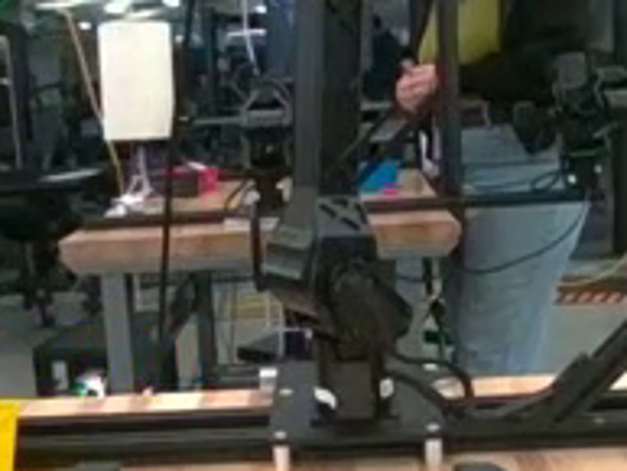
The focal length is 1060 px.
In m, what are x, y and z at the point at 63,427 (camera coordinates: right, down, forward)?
(-0.198, 0.151, 0.805)

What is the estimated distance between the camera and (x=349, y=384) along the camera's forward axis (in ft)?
2.51

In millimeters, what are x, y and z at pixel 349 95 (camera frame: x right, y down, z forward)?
(22, -96, 749)

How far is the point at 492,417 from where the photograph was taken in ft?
2.51

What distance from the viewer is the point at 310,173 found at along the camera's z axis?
0.75m

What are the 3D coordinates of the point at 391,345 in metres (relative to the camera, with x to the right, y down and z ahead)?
(0.054, 0.080, 0.761)

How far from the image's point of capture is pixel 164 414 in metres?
0.82

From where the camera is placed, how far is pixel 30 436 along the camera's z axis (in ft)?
2.59

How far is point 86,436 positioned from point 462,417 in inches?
11.12

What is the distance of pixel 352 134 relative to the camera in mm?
754

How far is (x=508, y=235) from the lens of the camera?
6.577ft

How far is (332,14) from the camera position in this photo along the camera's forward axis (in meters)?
0.73

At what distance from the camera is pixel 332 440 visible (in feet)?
2.46
